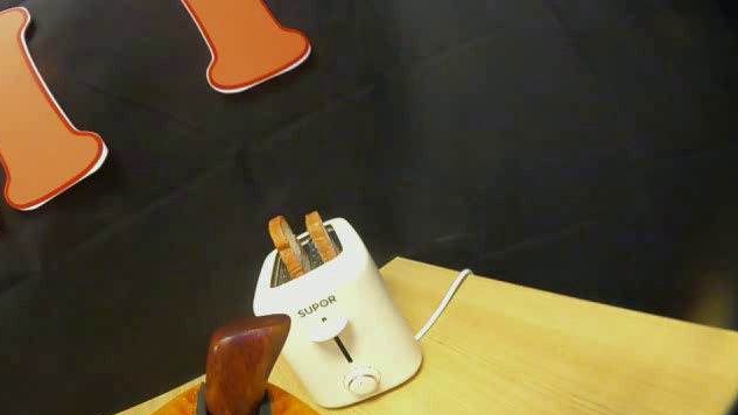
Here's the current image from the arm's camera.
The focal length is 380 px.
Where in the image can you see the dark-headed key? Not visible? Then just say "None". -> None
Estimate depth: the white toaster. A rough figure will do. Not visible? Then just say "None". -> 29 centimetres
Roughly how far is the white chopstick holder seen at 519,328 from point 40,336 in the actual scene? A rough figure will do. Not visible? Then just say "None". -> None
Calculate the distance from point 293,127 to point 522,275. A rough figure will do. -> 47 centimetres
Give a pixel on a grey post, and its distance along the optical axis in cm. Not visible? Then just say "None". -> None
